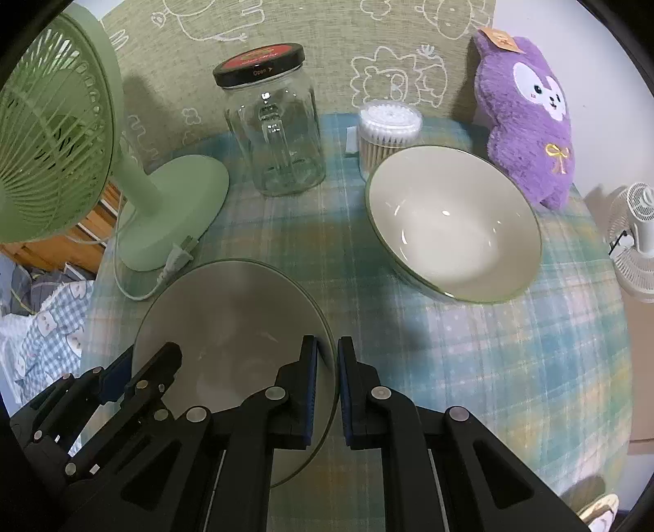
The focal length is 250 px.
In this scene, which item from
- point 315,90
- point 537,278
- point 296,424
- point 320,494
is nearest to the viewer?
point 296,424

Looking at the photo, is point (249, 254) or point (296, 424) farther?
point (249, 254)

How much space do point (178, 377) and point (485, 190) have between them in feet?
0.844

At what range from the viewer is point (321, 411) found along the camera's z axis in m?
0.100

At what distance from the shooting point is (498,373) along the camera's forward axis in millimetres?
155

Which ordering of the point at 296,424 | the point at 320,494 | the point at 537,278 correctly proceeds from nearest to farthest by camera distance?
the point at 296,424
the point at 320,494
the point at 537,278

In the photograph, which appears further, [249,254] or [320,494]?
[249,254]

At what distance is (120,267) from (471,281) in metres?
0.368

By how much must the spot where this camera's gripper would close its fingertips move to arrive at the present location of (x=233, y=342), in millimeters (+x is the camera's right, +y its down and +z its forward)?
(-65, 7, 33)

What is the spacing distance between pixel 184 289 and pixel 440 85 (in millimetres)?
357

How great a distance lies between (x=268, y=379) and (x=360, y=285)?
99 millimetres

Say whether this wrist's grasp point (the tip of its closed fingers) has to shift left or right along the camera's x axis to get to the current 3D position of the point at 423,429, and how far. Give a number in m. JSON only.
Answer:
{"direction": "right", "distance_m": 0.029}

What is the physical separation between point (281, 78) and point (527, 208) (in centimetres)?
19.8

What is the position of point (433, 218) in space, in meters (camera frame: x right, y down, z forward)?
(0.085, -0.049, 0.182)

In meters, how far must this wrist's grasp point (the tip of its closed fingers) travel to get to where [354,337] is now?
0.056

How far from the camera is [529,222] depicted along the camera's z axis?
0.428ft

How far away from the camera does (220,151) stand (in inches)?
11.18

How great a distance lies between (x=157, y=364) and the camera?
0.115 metres

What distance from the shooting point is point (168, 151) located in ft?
0.994

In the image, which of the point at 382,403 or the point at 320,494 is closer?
the point at 382,403

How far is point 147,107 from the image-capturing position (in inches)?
8.73

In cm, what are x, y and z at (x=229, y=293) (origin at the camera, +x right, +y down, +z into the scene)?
(-5.8, 0.8, 14.5)

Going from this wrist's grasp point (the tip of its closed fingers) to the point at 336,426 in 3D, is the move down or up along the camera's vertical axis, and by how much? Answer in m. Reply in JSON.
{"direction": "down", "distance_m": 0.066}

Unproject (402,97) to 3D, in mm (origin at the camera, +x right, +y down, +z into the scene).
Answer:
(98, -236, 252)

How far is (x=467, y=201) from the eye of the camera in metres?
0.169

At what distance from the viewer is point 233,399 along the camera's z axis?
15.9 cm

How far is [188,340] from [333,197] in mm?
179
